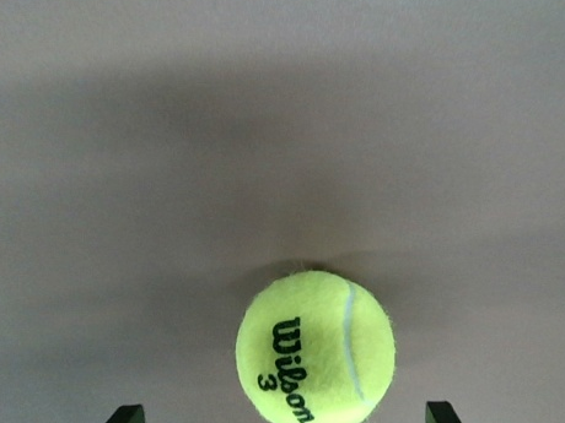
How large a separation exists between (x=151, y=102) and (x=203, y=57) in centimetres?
2.8

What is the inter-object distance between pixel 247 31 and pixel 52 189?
4.28 inches

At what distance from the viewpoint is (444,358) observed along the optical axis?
23.2 centimetres

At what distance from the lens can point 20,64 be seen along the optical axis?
0.642 ft

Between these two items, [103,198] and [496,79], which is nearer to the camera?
[496,79]

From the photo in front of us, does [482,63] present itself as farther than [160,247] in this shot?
No

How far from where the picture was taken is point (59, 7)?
0.19 metres

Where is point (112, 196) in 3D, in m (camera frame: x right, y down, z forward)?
(-0.074, -0.006, 0.213)

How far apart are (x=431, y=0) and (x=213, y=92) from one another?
3.55 inches

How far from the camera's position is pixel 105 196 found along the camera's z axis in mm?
213

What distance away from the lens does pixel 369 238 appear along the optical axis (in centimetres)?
21.2

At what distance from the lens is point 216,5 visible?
18.3cm

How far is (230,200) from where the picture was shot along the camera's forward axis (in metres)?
0.21

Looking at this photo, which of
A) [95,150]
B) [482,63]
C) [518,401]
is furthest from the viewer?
[518,401]

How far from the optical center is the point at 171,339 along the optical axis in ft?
0.78

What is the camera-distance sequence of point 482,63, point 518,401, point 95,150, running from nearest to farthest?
point 482,63 → point 95,150 → point 518,401

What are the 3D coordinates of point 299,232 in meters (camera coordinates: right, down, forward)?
(0.008, 0.010, 0.213)

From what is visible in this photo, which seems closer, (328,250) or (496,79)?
(496,79)

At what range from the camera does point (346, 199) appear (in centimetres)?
20.6

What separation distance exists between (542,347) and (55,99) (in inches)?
9.85

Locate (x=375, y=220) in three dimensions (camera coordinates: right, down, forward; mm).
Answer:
(41, 4, 209)

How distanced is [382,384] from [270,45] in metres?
0.14

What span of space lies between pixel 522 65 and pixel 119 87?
15.9 centimetres
